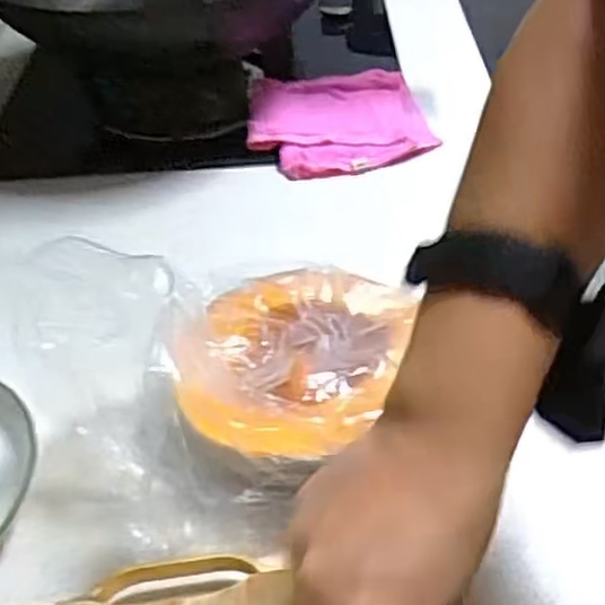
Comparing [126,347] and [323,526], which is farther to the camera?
[126,347]

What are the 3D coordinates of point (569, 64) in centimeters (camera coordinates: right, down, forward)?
(10.9, -9.7, 30.1)

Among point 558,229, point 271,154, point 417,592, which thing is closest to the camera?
point 417,592

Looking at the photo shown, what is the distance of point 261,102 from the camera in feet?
2.52

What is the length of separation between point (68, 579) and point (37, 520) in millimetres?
44

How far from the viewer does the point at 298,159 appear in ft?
2.33

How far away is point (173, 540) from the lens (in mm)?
456

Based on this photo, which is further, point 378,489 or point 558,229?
point 558,229

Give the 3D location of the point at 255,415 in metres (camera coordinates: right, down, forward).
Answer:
(-0.024, 0.062, 0.422)

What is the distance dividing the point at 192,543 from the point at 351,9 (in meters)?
0.71

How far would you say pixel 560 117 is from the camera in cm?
30.7

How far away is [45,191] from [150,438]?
1.196 ft

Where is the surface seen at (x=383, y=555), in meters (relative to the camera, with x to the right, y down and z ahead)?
(0.029, 0.090, 0.269)

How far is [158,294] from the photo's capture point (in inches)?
31.61

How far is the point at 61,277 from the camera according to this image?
30.05 inches

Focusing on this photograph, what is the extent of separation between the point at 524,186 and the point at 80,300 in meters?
0.56

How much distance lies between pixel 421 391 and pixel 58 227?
1.784 ft

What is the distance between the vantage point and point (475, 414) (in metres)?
0.28

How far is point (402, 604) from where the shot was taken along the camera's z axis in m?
0.26

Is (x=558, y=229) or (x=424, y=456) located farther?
(x=558, y=229)

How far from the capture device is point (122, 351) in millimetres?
799

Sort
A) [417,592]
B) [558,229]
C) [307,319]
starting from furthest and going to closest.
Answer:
[307,319]
[558,229]
[417,592]

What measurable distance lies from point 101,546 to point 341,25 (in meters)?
0.75
